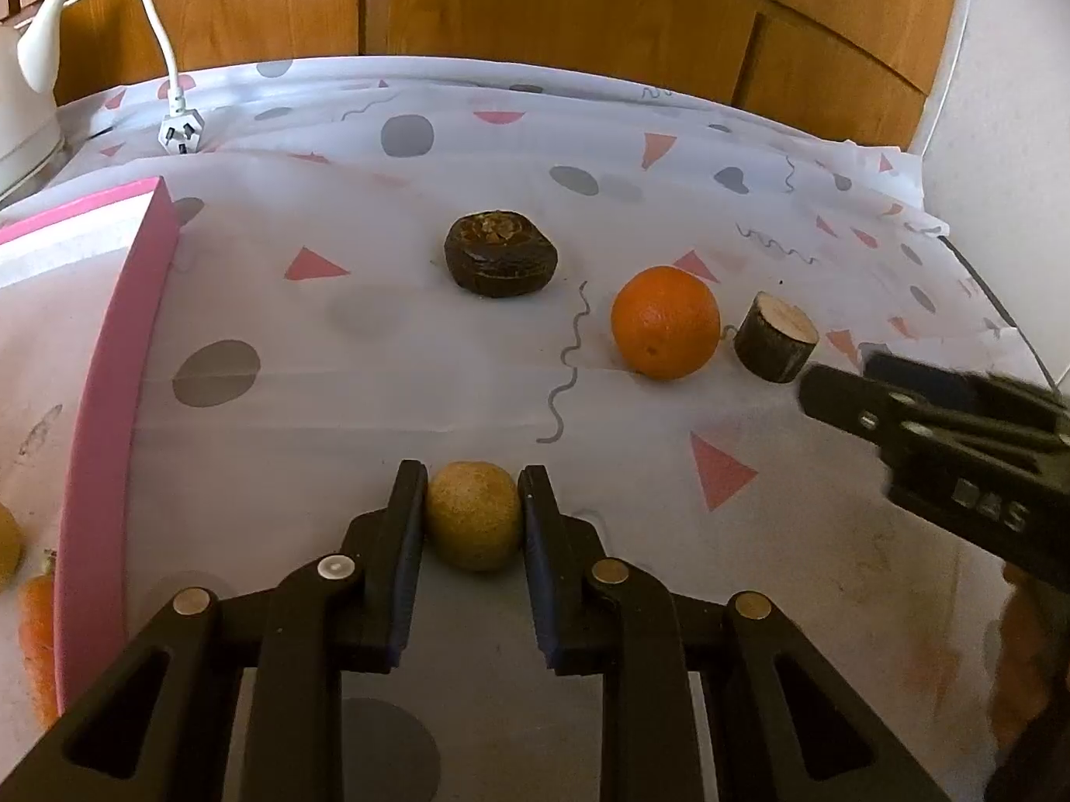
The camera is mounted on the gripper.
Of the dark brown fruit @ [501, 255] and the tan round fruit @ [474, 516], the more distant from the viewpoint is the dark brown fruit.
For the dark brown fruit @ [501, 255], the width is 4 centimeters.
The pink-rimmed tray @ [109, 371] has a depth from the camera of 11 centimeters.
